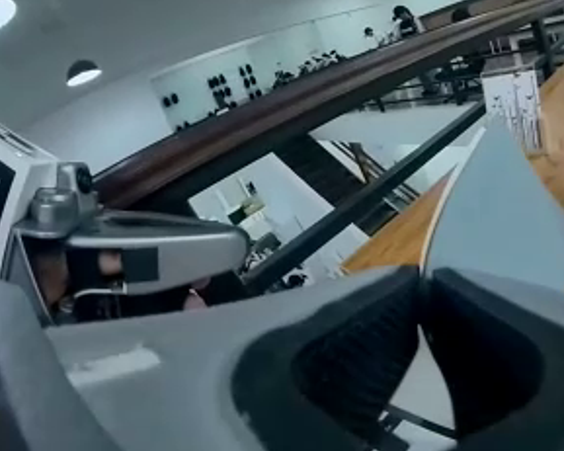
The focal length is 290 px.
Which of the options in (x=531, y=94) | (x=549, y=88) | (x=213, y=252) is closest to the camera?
(x=213, y=252)

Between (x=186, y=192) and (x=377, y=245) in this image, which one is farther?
(x=186, y=192)

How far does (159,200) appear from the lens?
0.418 m

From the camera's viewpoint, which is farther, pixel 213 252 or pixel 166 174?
pixel 166 174

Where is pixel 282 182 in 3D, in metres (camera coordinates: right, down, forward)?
(-0.012, -0.552, 4.063)

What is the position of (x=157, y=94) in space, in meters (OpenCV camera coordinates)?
(-2.490, -2.217, 5.536)

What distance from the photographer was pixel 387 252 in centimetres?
36.5

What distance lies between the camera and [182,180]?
1.368ft

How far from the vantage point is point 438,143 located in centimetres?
56.1

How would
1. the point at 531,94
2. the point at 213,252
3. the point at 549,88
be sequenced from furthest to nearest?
the point at 549,88 > the point at 531,94 > the point at 213,252

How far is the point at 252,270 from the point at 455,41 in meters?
0.630

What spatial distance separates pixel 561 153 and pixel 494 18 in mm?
548

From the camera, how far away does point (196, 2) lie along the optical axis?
477.5cm

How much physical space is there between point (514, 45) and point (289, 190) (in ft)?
10.273

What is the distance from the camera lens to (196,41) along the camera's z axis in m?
5.151

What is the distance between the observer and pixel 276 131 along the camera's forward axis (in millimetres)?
432

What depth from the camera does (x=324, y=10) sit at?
5089mm

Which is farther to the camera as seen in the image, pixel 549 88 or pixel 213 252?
pixel 549 88

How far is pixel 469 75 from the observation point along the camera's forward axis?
7.904ft

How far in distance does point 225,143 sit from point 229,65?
610.5 cm

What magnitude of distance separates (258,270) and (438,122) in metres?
3.136

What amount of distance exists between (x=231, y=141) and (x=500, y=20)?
79.7cm

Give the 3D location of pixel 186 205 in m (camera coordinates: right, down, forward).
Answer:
(-0.132, -0.023, 0.445)
